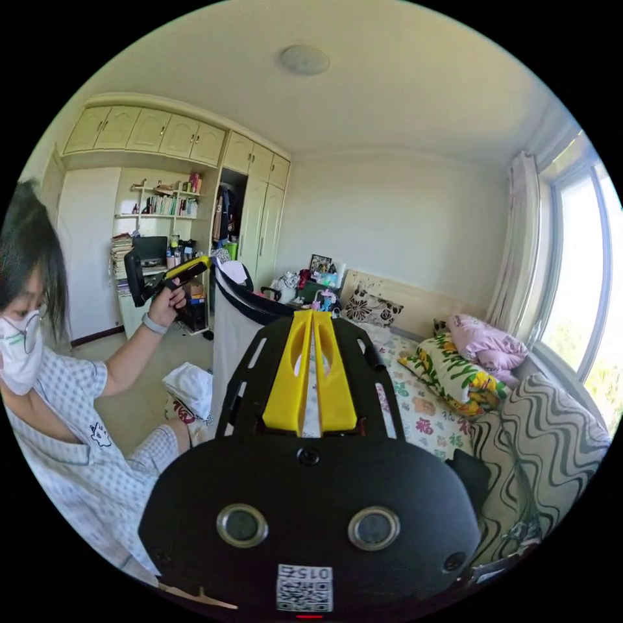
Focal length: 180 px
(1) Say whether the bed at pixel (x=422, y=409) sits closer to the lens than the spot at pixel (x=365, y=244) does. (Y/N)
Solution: Y
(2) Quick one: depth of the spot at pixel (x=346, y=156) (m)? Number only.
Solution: 1.92
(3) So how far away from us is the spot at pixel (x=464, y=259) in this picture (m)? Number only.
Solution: 1.53
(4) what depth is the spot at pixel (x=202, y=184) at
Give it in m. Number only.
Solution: 1.76
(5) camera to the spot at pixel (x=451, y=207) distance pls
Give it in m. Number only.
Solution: 1.46
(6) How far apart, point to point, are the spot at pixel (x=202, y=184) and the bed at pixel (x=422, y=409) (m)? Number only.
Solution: 3.23
